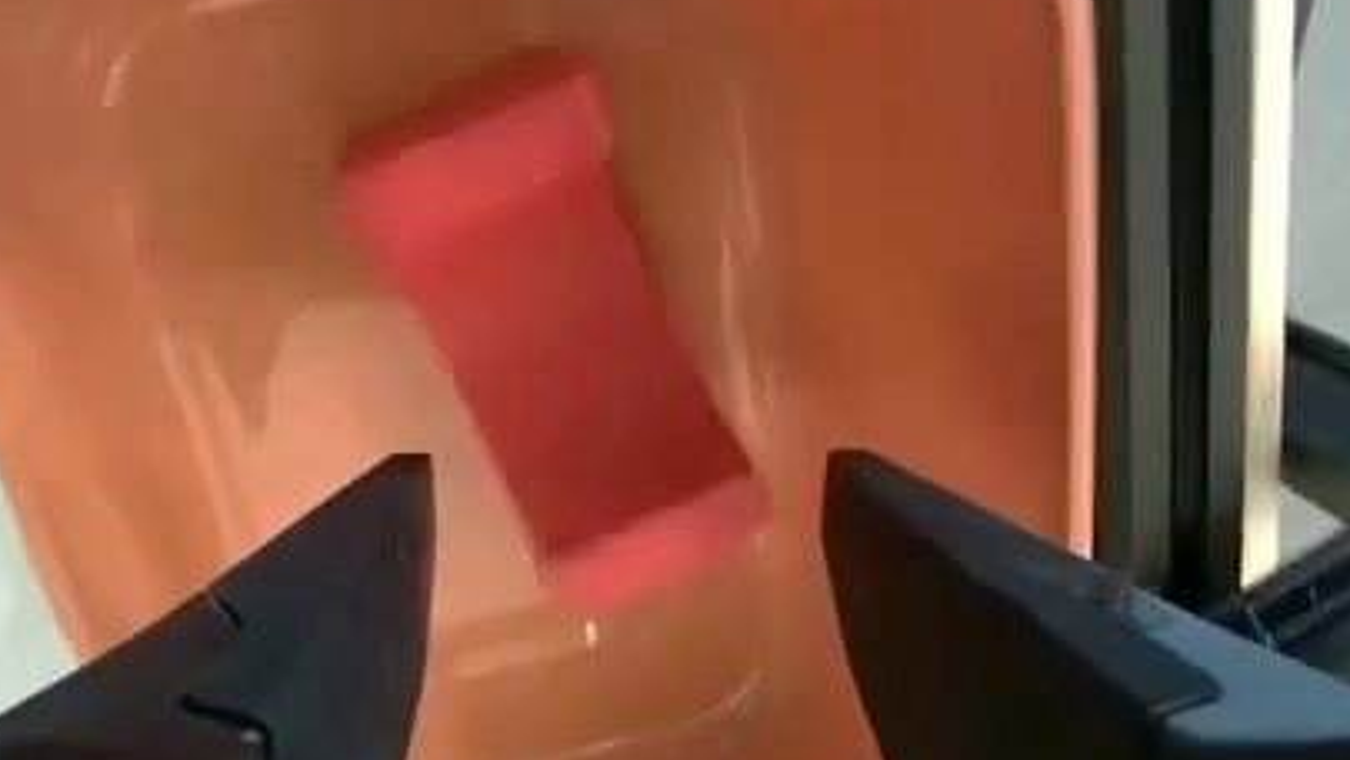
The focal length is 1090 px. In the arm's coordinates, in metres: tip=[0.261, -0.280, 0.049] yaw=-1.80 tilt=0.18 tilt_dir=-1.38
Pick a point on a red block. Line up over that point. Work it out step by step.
Red block: pixel (558, 335)
Where the gripper would land: (581, 377)
Error right in the picture ≈ -0.003 m
Error up in the picture ≈ 0.005 m
Picture right, in the arm's axes = (cos(yaw), sin(yaw)) = (cos(-1.80), sin(-1.80)) = (-0.227, -0.974)
Picture up, in the arm's axes = (-sin(yaw), cos(yaw)) = (0.974, -0.227)
Move = error right × picture right + error up × picture up = -0.003 × (-0.227, -0.974) + 0.005 × (0.974, -0.227) = (0.006, 0.002) m
Goal = tip + move = (0.261, -0.280) + (0.006, 0.002) = (0.267, -0.278) m
Distance to move = √(0.006² + 0.002²) = 0.006 m
Lined up before the move (within 0.02 m)? 0.006 < 0.02, so yes
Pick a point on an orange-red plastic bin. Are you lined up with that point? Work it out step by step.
Orange-red plastic bin: pixel (958, 168)
Where the gripper would land: (581, 377)
Error right in the picture ≈ 0.037 m
Error up in the picture ≈ 0.031 m
Picture right, in the arm's axes = (cos(yaw), sin(yaw)) = (cos(-1.80), sin(-1.80)) = (-0.227, -0.974)
Picture up, in the arm's axes = (-sin(yaw), cos(yaw)) = (0.974, -0.227)
Move = error right × picture right + error up × picture up = 0.037 × (-0.227, -0.974) + 0.031 × (0.974, -0.227) = (0.022, -0.043) m
Goal = tip + move = (0.261, -0.280) + (0.022, -0.043) = (0.283, -0.323) m
Distance to move = √(0.022² + (-0.043)²) = 0.048 m
Lined up (within 0.02 m)? 0.048 ≥ 0.02, so no
